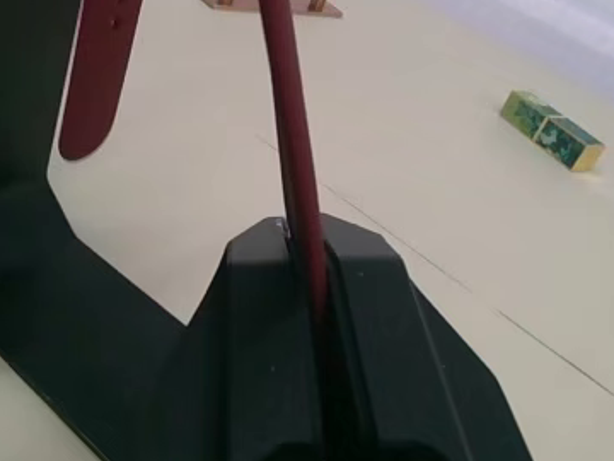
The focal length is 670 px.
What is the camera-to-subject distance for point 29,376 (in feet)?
0.609

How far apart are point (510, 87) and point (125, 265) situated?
1.393 ft

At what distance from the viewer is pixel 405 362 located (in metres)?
0.066

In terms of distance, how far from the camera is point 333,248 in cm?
7.6

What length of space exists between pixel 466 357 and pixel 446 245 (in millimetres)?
265

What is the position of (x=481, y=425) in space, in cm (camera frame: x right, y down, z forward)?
(1.6, 1.8, 6.6)

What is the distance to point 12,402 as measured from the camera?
18.1 cm

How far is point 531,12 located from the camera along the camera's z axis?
783 mm

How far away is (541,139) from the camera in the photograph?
479mm

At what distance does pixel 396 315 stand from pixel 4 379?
0.501ft

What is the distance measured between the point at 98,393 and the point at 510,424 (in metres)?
0.149

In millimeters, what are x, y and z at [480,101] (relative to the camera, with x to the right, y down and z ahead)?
(129, -98, 514)

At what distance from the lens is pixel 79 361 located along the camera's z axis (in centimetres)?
19.6

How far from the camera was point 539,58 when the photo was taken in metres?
0.795

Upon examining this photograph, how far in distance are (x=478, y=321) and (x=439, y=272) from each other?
0.030m

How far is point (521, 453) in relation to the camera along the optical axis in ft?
0.215

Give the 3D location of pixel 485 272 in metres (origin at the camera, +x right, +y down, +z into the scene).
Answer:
(0.082, 0.019, 0.326)
